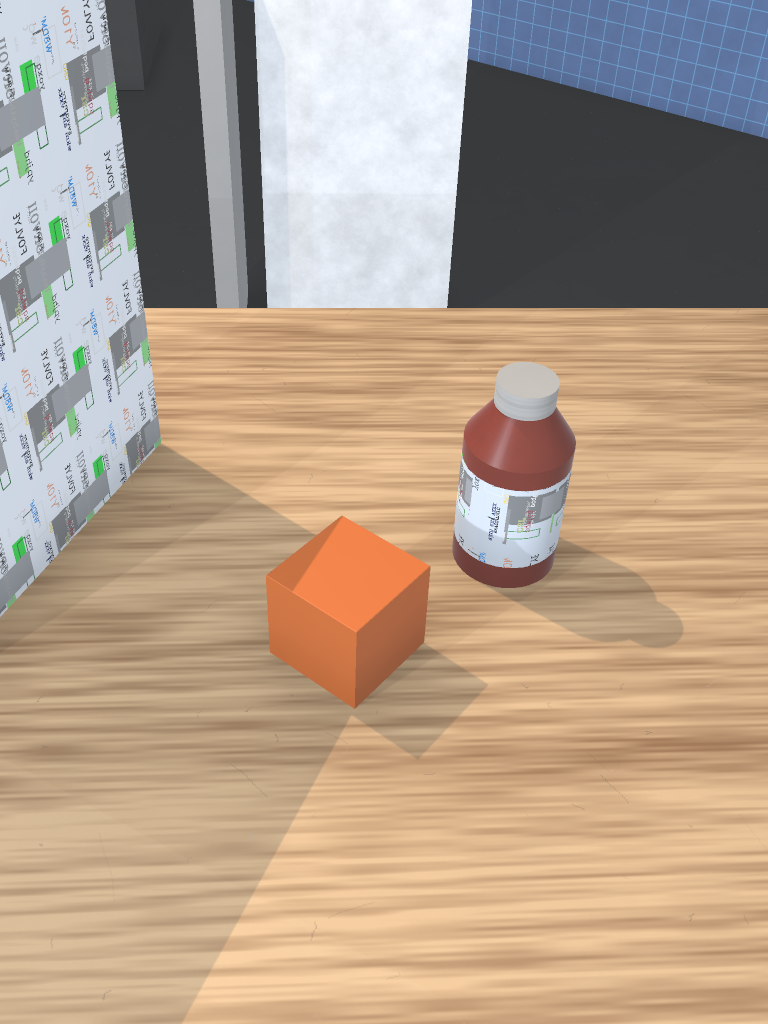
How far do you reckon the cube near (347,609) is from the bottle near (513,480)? 4.1 in.
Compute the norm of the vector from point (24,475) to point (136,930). 8.8 in.
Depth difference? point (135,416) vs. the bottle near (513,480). 3.6 in.
